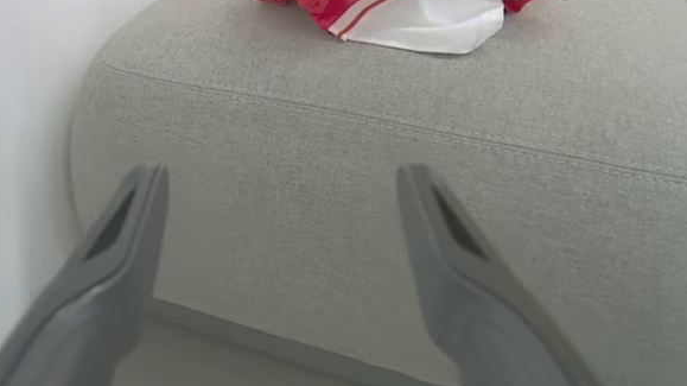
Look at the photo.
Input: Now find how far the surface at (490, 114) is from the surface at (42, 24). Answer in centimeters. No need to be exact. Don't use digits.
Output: thirty-nine centimetres
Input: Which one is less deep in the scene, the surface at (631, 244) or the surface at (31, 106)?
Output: the surface at (631, 244)
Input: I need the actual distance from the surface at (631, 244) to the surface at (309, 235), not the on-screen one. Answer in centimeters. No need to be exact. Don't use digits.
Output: twenty-two centimetres
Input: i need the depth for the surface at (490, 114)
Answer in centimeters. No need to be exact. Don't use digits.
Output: forty centimetres
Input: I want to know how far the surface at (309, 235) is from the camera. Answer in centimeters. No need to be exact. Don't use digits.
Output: forty-five centimetres
